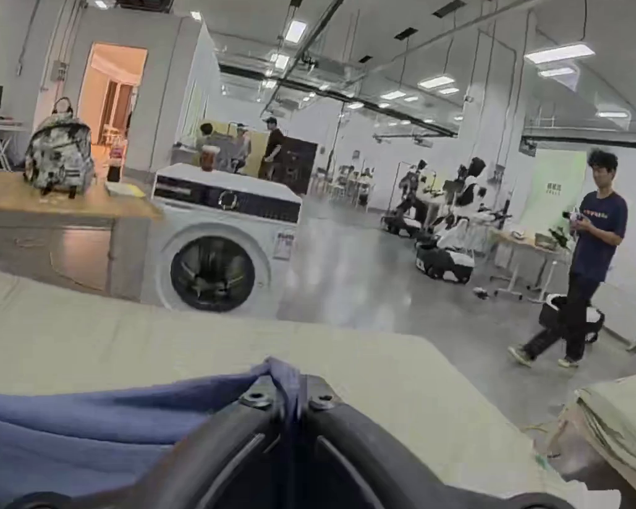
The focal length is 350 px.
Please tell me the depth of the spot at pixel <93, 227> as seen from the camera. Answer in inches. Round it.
46 inches
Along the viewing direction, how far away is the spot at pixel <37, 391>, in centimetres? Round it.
43 centimetres
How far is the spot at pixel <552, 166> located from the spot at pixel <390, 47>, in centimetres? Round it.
568 centimetres
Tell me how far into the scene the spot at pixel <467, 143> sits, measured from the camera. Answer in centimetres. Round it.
623 centimetres
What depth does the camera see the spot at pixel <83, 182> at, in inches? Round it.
40 inches
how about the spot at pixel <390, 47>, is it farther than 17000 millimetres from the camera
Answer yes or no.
no
